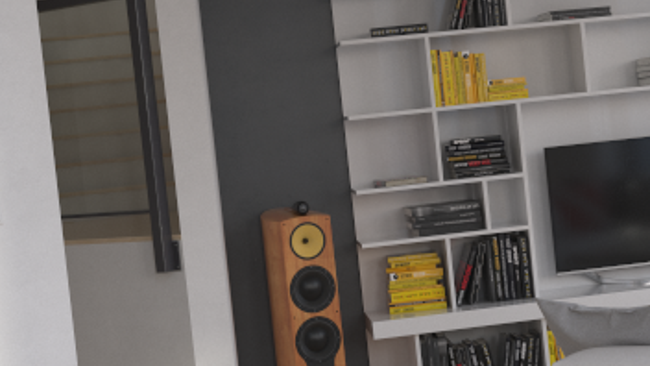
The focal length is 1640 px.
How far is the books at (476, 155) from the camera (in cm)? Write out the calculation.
Endpoints: (447, 158), (506, 155)
Real size ≈ 28.5 cm
Size in the image = √((506 − 447)² + (158 − 155)²) = 59 px
Depth = focal length × real size / size in the image = 1640 × 28.5 / 59 = 792.2 cm
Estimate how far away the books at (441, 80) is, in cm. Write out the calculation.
Endpoints: (439, 50), (442, 106)
Real size ≈ 26.4 cm
Size in the image = √((442 − 439)² + (106 − 50)²) = 56 px
Depth = focal length × real size / size in the image = 1640 × 26.4 / 56 = 773.1 cm
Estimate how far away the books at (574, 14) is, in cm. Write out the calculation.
Endpoints: (538, 17), (611, 11)
Real size ≈ 35.7 cm
Size in the image = √((611 − 538)² + (17 − 11)²) = 73 px
Depth = focal length × real size / size in the image = 1640 × 35.7 / 73 = 802.0 cm
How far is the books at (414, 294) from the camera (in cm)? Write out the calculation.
Endpoints: (390, 296), (445, 291)
Real size ≈ 26.6 cm
Size in the image = √((445 − 390)² + (296 − 291)²) = 55 px
Depth = focal length × real size / size in the image = 1640 × 26.6 / 55 = 793.2 cm
